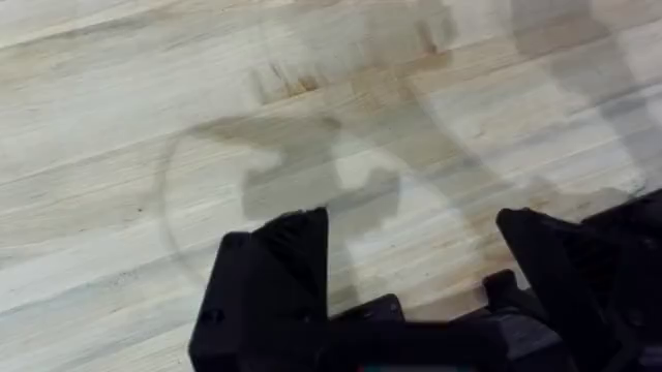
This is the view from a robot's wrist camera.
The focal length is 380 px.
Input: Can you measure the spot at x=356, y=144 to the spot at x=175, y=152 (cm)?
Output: 22.3 centimeters
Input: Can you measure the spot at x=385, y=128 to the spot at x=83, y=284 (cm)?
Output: 41.7 centimeters
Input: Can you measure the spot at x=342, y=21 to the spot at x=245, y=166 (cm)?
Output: 21.8 centimeters
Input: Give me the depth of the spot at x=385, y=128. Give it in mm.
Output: 492 millimeters
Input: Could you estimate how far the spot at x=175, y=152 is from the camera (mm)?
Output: 451 millimeters
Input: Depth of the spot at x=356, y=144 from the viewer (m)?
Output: 0.487 meters
